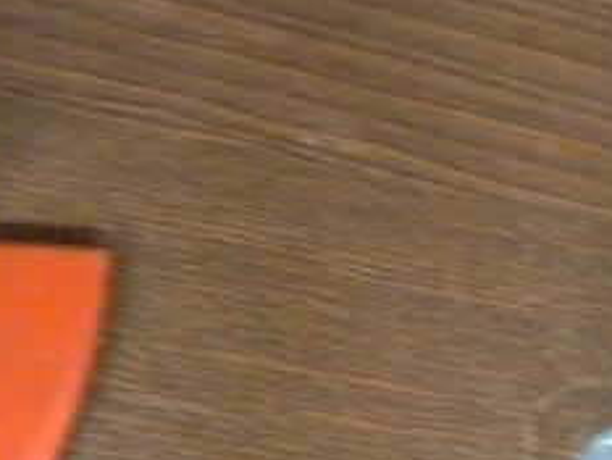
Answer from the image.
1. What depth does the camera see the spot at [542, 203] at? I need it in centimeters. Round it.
19
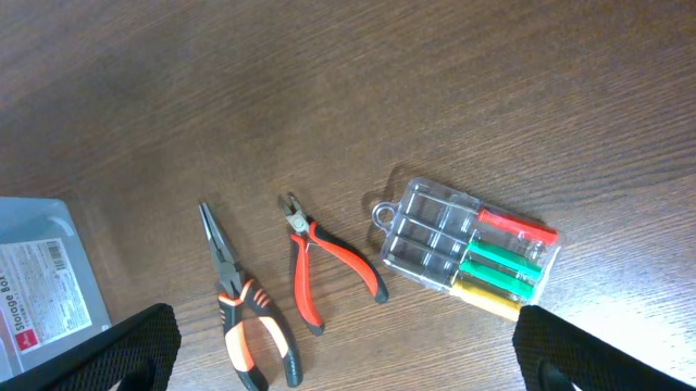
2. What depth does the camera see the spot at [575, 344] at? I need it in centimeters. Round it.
7
